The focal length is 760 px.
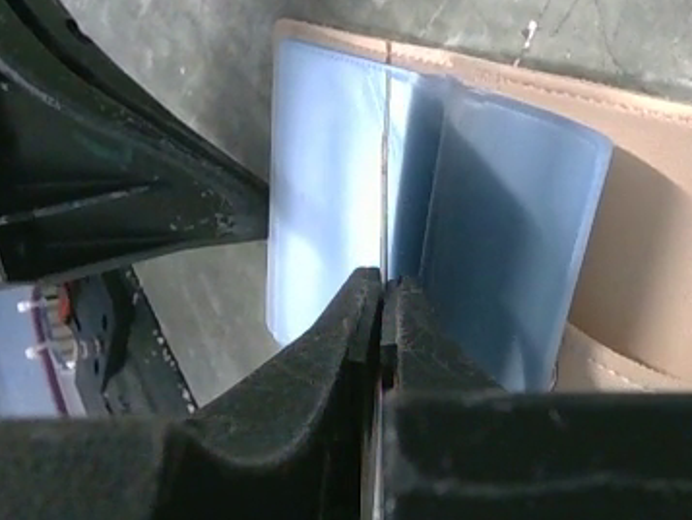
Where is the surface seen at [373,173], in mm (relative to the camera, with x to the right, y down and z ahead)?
(7, -22, 195)

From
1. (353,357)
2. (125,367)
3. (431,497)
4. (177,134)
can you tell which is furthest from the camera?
(125,367)

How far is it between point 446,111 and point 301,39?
66 mm

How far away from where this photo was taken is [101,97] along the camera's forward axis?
0.699 feet

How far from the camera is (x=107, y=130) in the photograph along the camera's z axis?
0.685 feet

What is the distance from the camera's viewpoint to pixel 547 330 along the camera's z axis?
0.151 meters

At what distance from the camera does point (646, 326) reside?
14.4 cm

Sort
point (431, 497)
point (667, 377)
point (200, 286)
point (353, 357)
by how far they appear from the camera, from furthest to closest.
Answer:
point (200, 286) > point (667, 377) > point (353, 357) > point (431, 497)

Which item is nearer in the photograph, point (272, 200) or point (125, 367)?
point (272, 200)

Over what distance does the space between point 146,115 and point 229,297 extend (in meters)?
0.095

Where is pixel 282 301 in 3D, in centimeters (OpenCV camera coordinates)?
(-1.9, 1.2, 24.1)

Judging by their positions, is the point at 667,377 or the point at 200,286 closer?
the point at 667,377

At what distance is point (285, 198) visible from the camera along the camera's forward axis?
22.8 centimetres

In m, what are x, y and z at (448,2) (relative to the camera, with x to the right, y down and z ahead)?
(0.024, -0.061, 0.175)

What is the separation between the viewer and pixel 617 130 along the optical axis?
0.142 m

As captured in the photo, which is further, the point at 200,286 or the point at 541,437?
the point at 200,286

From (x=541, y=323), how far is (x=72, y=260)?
0.145 metres

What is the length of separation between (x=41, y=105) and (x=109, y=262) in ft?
0.170

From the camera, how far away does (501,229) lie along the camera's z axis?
0.516 feet

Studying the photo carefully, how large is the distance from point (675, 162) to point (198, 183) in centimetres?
13.8

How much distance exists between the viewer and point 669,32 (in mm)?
129

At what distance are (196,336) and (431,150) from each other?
0.184 m

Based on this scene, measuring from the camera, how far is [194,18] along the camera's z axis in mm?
289
